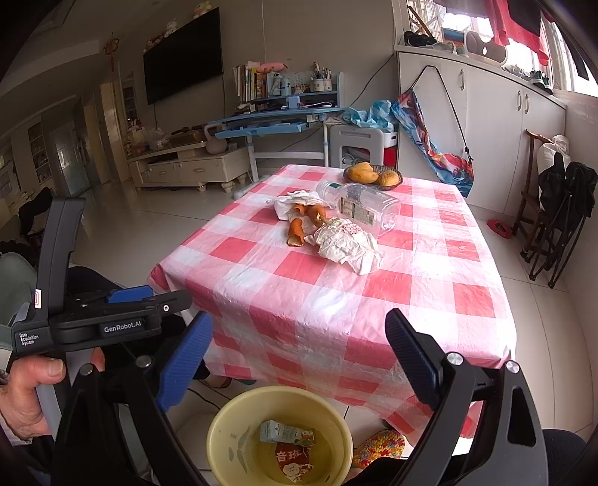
Work out how much farther the small carton at (285, 431) lies from the camera than the yellow bin at (224, 422) does. (in m)
Answer: about 0.089 meters
How far is it from the small carton at (285, 431) over to the blue desk at (276, 119)? (in m)
Answer: about 1.360 meters
is the checked tablecloth at (411, 269) closer than 0.6 meters to the camera
Answer: yep
i need the depth for the white plastic bag at (295, 201)
(in m)
Answer: about 0.364 meters
